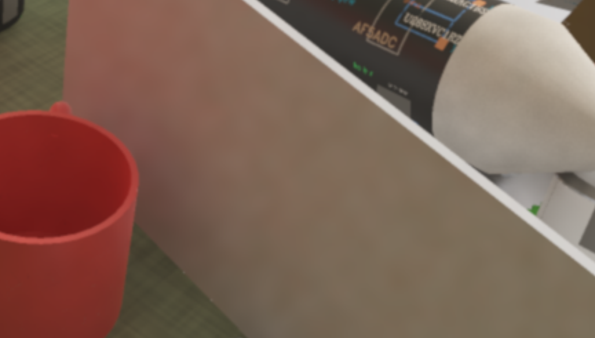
Camera distance of the point at (561, 211)? Answer: Roughly 38.0 cm.
Measure how far the mug at pixel (33, 197) and the point at (178, 26) are from each other. Answer: Roughly 12.1 cm in a straight line.
From where this photo was taken, how far away is the mug at pixel (33, 197)? Answer: Looks like 47.6 cm.
depth from camera for the point at (193, 317) Answer: It's 47.7 cm away.
